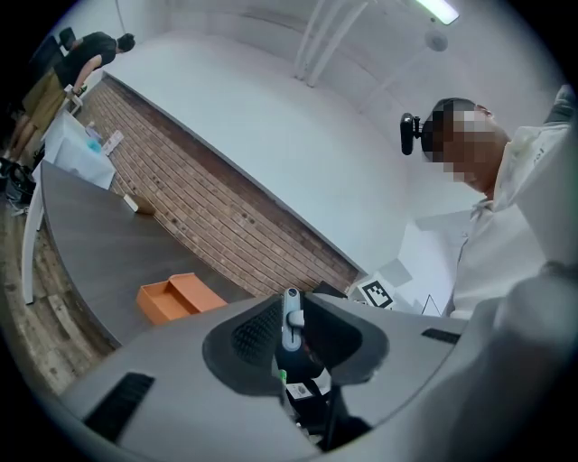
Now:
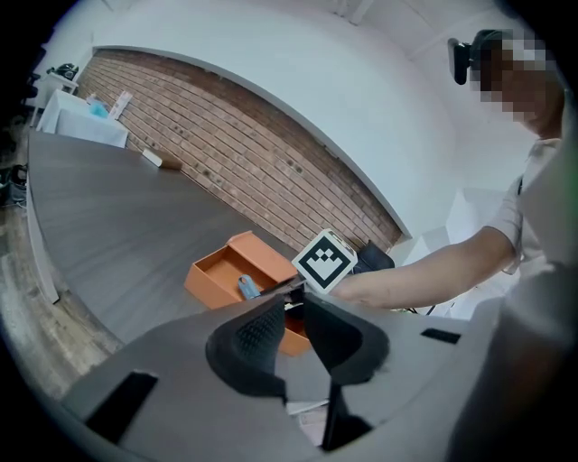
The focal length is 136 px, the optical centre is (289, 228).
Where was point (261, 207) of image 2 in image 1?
[218, 254]
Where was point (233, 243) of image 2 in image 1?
[173, 279]
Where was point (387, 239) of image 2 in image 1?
[344, 278]
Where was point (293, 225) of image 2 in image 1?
[247, 269]
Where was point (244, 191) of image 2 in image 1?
[204, 239]
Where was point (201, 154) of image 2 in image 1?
[172, 204]
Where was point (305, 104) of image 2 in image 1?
[256, 167]
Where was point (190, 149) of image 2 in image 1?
[163, 198]
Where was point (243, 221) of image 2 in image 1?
[200, 265]
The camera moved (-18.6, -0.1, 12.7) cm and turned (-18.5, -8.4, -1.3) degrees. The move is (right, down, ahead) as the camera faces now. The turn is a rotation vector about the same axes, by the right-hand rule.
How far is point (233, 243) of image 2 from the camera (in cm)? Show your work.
In image 1: (173, 279)
Lens distortion: too large to triangulate
Depth by eye ≈ 29.6 cm
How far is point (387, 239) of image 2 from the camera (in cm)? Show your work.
In image 1: (344, 278)
Lens distortion: too large to triangulate
Depth by eye ≈ 104.3 cm
